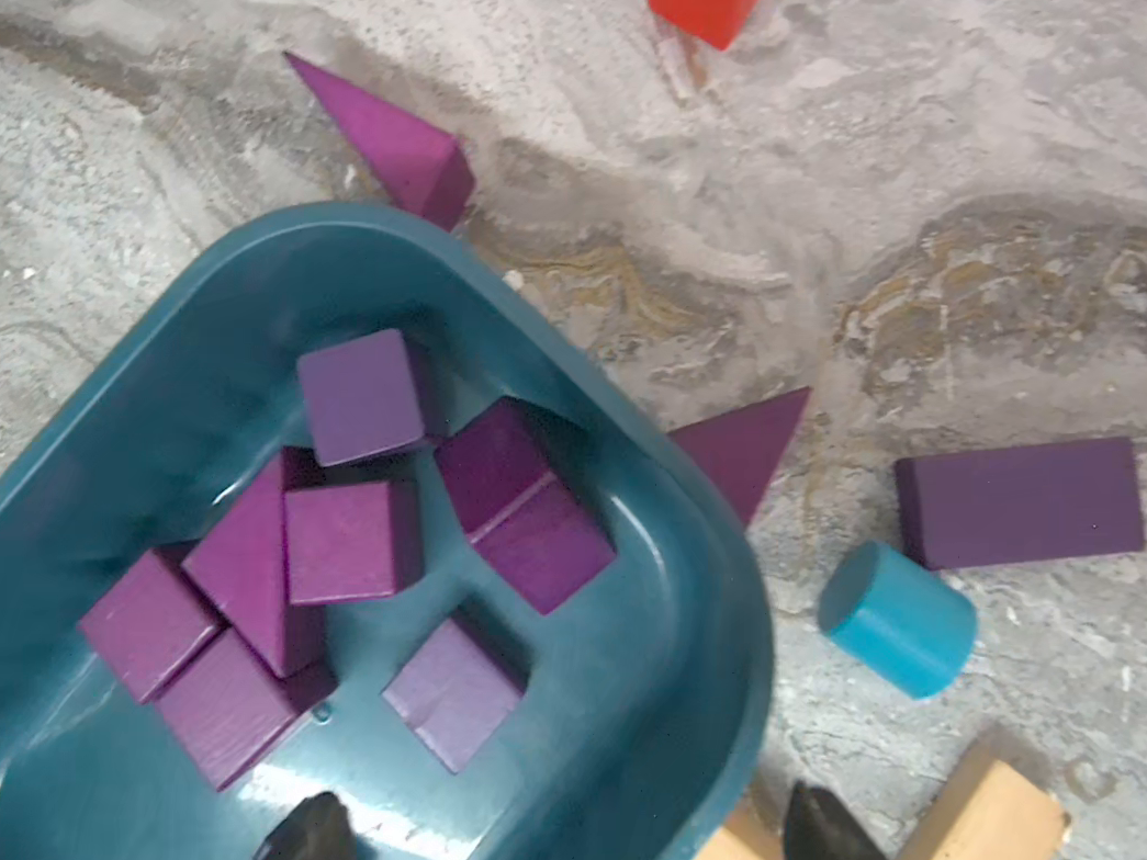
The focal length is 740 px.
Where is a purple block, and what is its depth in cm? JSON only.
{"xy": [1011, 504], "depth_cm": 20.6}
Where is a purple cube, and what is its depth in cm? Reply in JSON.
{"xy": [352, 527], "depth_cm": 20.3}
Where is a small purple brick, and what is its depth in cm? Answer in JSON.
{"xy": [228, 710], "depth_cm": 20.1}
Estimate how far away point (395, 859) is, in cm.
22.2
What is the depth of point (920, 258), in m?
0.228
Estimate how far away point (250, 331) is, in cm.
19.4
